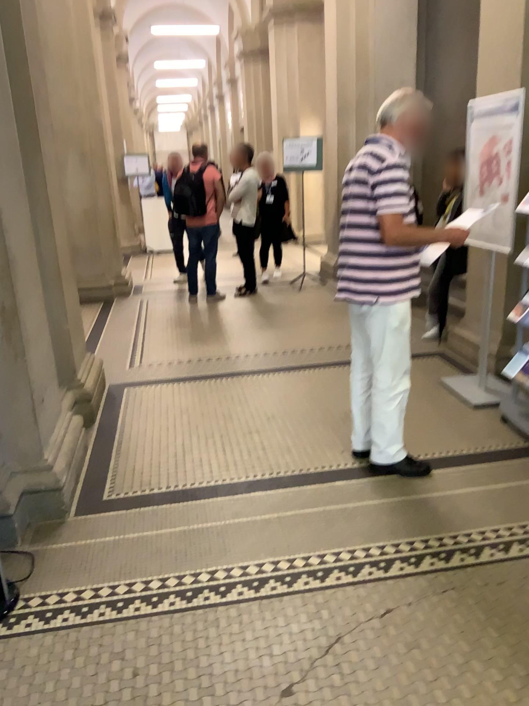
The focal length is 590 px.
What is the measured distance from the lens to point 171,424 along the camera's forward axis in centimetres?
363

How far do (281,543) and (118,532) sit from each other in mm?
722

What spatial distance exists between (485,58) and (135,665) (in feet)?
12.9

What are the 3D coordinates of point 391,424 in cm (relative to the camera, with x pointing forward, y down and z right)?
(285, 36, 61)

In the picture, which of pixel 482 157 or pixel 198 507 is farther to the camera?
pixel 482 157

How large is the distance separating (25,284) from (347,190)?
149 cm

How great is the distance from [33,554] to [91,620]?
0.51 meters

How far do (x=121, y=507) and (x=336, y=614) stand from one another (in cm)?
120

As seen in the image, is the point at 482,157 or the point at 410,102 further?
the point at 482,157

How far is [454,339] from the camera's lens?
4.54 metres

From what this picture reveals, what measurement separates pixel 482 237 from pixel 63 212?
2627mm

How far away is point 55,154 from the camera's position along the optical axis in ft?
11.9

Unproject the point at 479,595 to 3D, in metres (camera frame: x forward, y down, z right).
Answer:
(2.09, 0.87, 0.76)

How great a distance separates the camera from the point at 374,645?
1.90 metres

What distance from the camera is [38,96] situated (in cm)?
339

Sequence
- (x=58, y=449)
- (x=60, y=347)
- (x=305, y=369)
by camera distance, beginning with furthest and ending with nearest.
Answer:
(x=305, y=369) > (x=60, y=347) > (x=58, y=449)

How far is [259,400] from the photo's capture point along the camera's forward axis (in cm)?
393

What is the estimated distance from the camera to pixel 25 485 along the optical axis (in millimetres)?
2602

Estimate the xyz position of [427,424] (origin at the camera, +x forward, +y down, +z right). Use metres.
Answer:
(3.42, 0.43, 0.94)

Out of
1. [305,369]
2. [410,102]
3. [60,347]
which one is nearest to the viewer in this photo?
[410,102]

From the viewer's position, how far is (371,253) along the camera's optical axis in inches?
103

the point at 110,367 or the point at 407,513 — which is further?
the point at 110,367

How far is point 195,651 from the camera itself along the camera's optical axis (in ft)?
6.26
